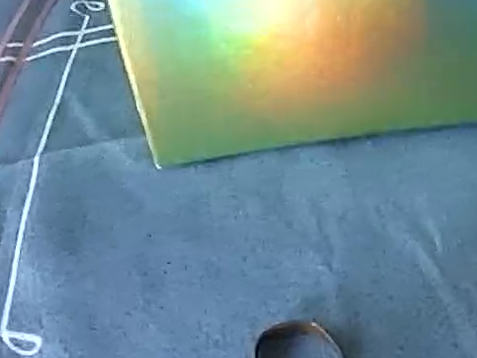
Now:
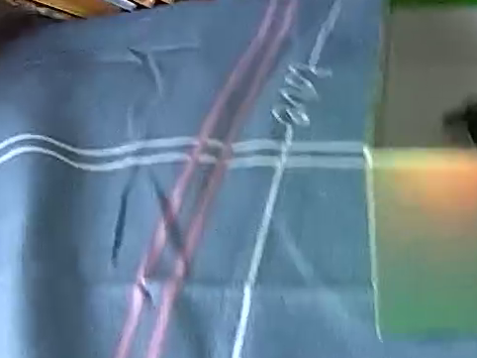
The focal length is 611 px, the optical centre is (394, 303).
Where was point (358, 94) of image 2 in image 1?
out of view
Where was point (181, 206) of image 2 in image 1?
out of view
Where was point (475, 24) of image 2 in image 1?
out of view
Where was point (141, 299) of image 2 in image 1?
out of view
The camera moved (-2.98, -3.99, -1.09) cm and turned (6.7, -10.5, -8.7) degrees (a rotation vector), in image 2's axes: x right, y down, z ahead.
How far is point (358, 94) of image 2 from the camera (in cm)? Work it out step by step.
Match in image 1: out of view, so can't triangulate
Estimated depth ≈ 32.2 cm
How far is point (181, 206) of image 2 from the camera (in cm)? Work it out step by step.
Match in image 1: out of view, so can't triangulate
Estimated depth ≈ 26.3 cm
